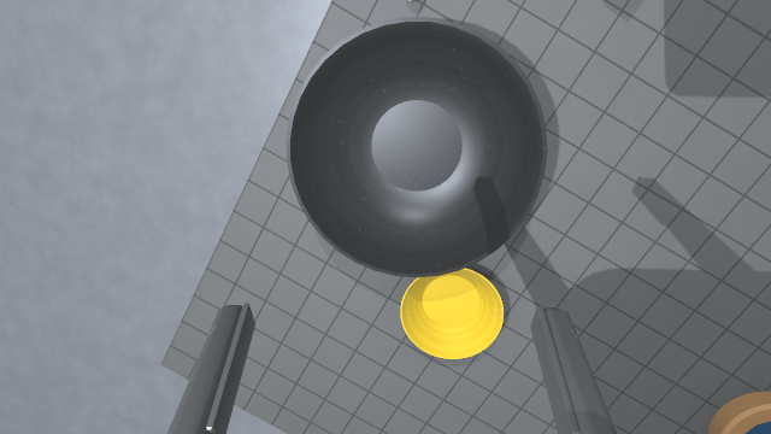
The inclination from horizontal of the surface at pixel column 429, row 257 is 65 deg.
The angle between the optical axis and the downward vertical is 17 deg.
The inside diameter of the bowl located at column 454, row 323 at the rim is 88 mm.
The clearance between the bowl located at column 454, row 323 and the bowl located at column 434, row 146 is 13 mm.
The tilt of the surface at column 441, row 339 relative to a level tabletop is 53 deg.
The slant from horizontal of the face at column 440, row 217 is 34 deg.
